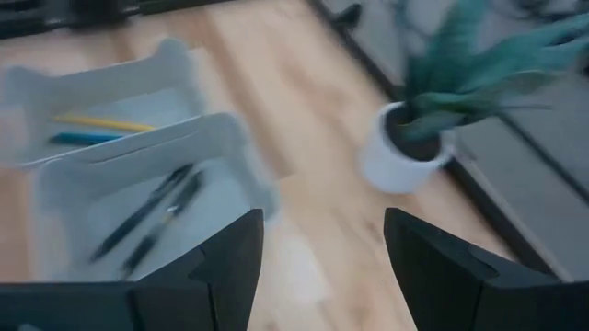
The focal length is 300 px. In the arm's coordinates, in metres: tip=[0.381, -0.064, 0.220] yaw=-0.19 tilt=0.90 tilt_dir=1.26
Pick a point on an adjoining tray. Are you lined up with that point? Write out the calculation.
Adjoining tray: at (55, 87)
Where the gripper would land if lowered vertically: (271, 299)
Gap right in the picture: about -0.272 m
Gap up in the picture: about 0.225 m
Picture right, in the arm's axes = (cos(yaw), sin(yaw)) = (cos(-0.19), sin(-0.19)) = (0.982, -0.189)
Picture up, in the arm's axes = (-sin(yaw), cos(yaw)) = (0.189, 0.982)
Move = gap right * picture right + gap up * picture up = -0.272 * (0.982, -0.189) + 0.225 * (0.189, 0.982) = (-0.225, 0.272) m
Goal = tip + move = (0.381, -0.064) + (-0.225, 0.272) = (0.156, 0.208) m
Length of the move = sqrt((-0.225)^2 + 0.272^2) = 0.353 m
Lined up (within 0.02 m)? 0.353 >= 0.02, so no
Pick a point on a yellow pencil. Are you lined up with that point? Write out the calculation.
Yellow pencil: at (104, 121)
Where the gripper would land if lowered vertically: (271, 299)
Gap right in the picture: about -0.226 m
Gap up in the picture: about 0.207 m
Picture right, in the arm's axes = (cos(yaw), sin(yaw)) = (cos(-0.19), sin(-0.19)) = (0.982, -0.189)
Picture up, in the arm's axes = (-sin(yaw), cos(yaw)) = (0.189, 0.982)
Move = gap right * picture right + gap up * picture up = -0.226 * (0.982, -0.189) + 0.207 * (0.189, 0.982) = (-0.183, 0.246) m
Goal = tip + move = (0.381, -0.064) + (-0.183, 0.246) = (0.198, 0.182) m
Length of the move = sqrt((-0.183)^2 + 0.246^2) = 0.307 m
Lined up (within 0.02 m)? 0.307 >= 0.02, so no
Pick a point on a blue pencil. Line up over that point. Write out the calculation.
Blue pencil: at (81, 138)
Where the gripper would land if lowered vertically: (271, 299)
Gap right in the picture: about -0.244 m
Gap up in the picture: about 0.179 m
Picture right, in the arm's axes = (cos(yaw), sin(yaw)) = (cos(-0.19), sin(-0.19)) = (0.982, -0.189)
Picture up, in the arm's axes = (-sin(yaw), cos(yaw)) = (0.189, 0.982)
Move = gap right * picture right + gap up * picture up = -0.244 * (0.982, -0.189) + 0.179 * (0.189, 0.982) = (-0.206, 0.222) m
Goal = tip + move = (0.381, -0.064) + (-0.206, 0.222) = (0.175, 0.158) m
Length of the move = sqrt((-0.206)^2 + 0.222^2) = 0.303 m
Lined up already (within 0.02 m)? 0.303 >= 0.02, so no
